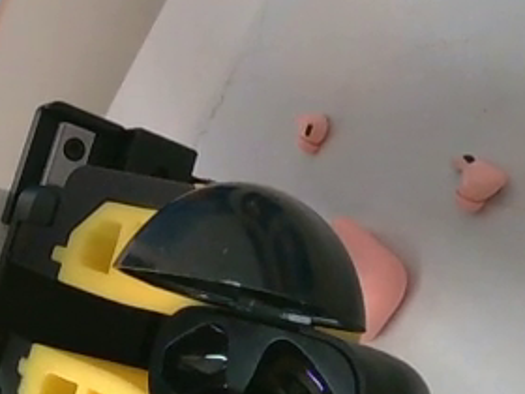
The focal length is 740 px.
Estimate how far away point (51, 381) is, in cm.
15.2
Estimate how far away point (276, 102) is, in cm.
46.4
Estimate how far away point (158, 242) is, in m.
0.114
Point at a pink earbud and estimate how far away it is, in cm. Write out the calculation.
Location: (484, 179)
Opposite edges: (454, 160), (491, 198)
Size in pixels = √((491 − 454)² + (198 − 160)²) = 53 px
True size ≈ 2.2 cm
Distance = focal length × true size / size in pixels = 740 × 2.2 / 53 = 30.7 cm
